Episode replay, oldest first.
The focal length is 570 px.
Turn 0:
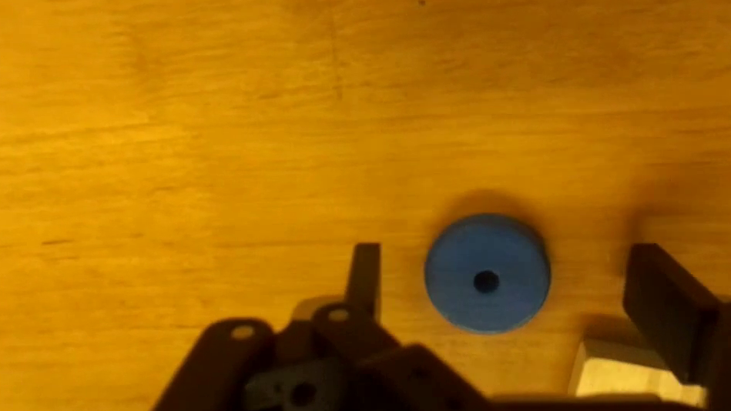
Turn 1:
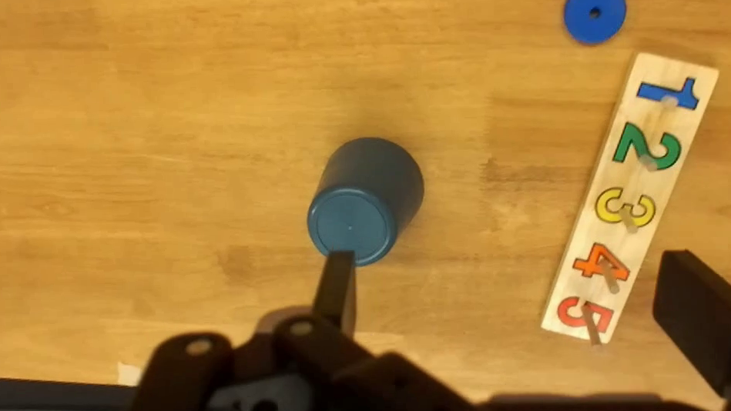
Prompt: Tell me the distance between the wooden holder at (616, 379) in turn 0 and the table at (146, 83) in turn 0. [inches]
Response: The distance is about 7 inches.

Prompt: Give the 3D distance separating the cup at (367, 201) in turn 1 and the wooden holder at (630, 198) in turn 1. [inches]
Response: Approximately 8 inches.

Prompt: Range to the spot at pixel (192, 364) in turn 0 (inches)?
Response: It's 4 inches away.

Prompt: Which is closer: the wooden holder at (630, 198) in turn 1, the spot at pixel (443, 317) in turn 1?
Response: Should be the wooden holder at (630, 198) in turn 1.

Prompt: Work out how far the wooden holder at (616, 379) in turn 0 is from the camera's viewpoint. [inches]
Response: The depth is 6 inches.

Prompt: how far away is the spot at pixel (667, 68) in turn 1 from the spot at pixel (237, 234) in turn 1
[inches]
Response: Roughly 13 inches.

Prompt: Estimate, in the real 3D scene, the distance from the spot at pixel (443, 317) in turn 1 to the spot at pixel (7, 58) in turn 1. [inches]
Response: Just about 15 inches.

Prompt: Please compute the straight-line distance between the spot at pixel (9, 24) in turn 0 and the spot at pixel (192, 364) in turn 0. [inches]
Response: Estimated: 6 inches.

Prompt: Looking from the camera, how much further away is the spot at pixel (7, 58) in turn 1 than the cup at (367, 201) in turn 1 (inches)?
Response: Something like 4 inches.

